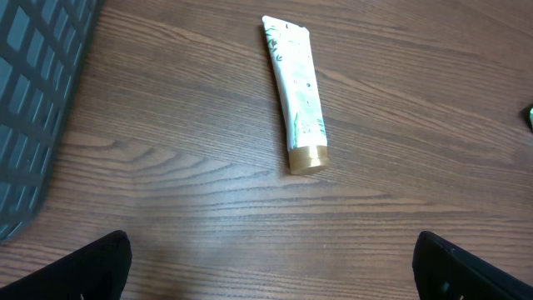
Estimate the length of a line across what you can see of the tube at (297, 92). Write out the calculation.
True span ≈ 4.9 cm
Edge pixels: (279, 96), (317, 89)
Span in pixels = √((317 − 279)² + (96 − 89)²) = 39 px
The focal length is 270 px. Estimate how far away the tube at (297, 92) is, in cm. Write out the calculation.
Depth = focal length × true span ÷ span in pixels = 270 × 4.9 ÷ 39 = 33.9 cm
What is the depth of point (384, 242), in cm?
36.4
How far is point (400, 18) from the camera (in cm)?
45.4
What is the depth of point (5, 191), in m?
0.203
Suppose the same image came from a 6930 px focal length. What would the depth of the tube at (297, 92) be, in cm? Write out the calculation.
Depth = focal length × true span ÷ span in pixels = 6930 × 4.9 ÷ 39 = 870.7 cm
